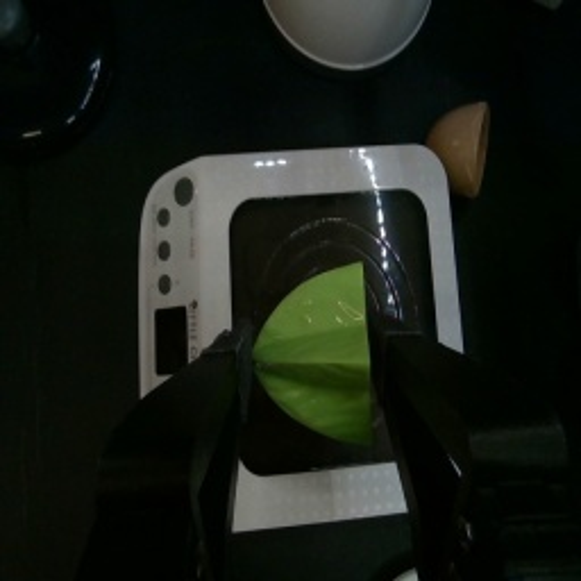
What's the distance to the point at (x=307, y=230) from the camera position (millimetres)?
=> 241
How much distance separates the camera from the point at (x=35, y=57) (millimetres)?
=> 237
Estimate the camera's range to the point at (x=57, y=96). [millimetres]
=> 236
